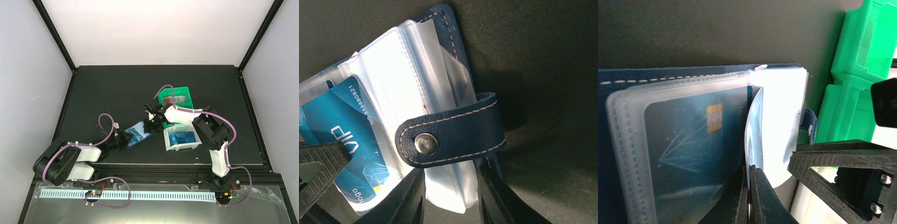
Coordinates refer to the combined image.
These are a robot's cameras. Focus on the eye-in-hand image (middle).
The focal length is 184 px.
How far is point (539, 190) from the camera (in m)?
0.087
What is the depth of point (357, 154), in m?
0.118
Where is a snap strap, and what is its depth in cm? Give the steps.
Location: (448, 135)
Edge pixels: (396, 145), (501, 121)
Apparent size = sqrt((501 - 396)^2 + (145 - 121)^2) = 108 px
Real size ≈ 4.3 cm
Depth = focal length * real size / apparent size = 184 * 4.3 / 108 = 7.3 cm
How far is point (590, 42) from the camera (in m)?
0.060
